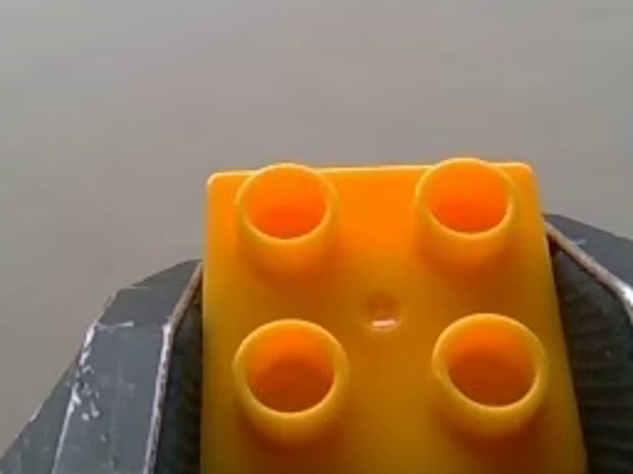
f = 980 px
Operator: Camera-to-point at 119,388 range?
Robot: Around 7.4 cm
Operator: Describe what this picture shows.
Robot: A yellow-orange toy building brick with round hollow studs is held between two dark, worn gripper fingers in front of a plain grey surface.
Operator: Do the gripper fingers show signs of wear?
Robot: Yes, they look scuffed.
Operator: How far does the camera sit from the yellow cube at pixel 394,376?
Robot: Around 8.2 cm
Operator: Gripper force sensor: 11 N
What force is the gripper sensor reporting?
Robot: 11 N
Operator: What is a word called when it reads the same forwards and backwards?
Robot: It is called a palindrome.
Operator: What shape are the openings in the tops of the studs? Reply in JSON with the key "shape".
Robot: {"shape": "round"}
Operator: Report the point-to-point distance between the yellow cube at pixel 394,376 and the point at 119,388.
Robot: Around 2.3 cm
